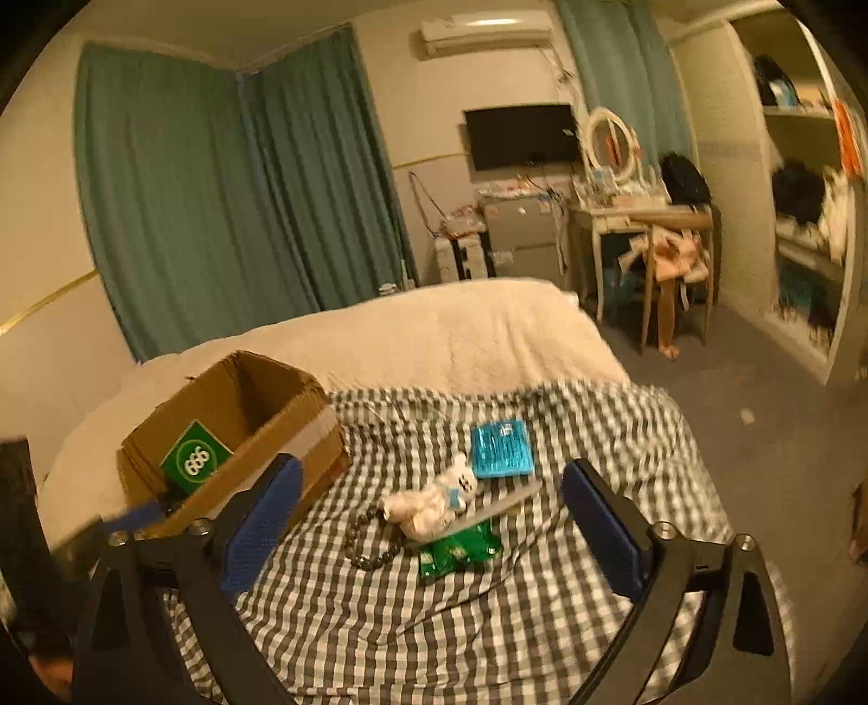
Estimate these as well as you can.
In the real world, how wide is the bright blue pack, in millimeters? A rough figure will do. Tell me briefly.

71 mm wide.

